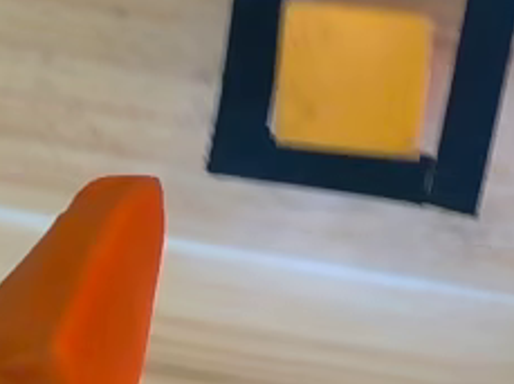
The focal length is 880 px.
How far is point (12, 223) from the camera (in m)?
0.329
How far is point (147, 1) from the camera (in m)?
0.313
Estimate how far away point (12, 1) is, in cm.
31.3
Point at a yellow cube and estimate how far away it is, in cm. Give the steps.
Pixel: (351, 79)
Edges: (276, 71), (428, 87)
Apparent size = √((428 - 276)² + (87 - 71)²) = 153 px
Actual size ≈ 4.1 cm
Distance from the camera = focal length × actual size / apparent size = 880 × 4.1 / 153 = 23.6 cm
